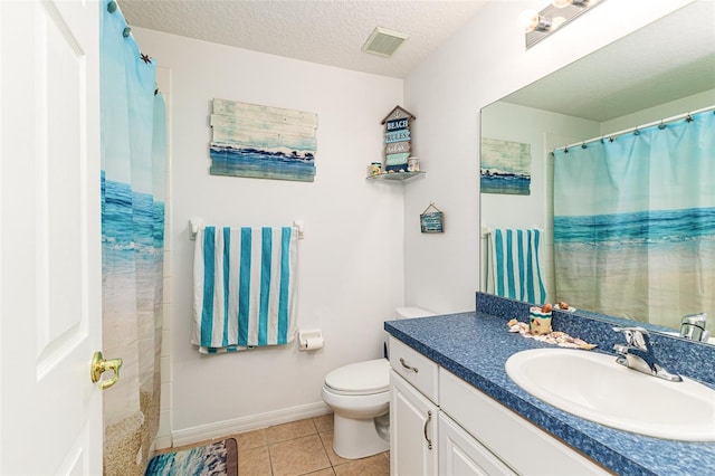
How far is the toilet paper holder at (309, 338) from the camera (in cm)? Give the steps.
Edge pixels: (298, 339), (323, 339)
Real size ≈ 16.9 cm
Size in the image = 323 − 298 = 25 px
Focal length ≈ 310 px
Depth = focal length × real size / size in the image = 310 × 16.9 / 25 = 209.6 cm
